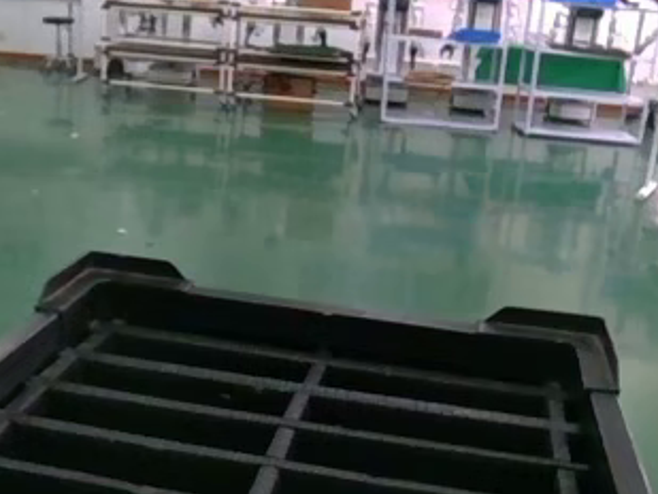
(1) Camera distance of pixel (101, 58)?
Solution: 6.32 metres
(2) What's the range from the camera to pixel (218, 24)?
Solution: 6.10 metres
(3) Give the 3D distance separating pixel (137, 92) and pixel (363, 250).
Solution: 3.26 metres
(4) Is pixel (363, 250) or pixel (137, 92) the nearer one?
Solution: pixel (363, 250)
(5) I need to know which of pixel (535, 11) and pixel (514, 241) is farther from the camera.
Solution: pixel (535, 11)
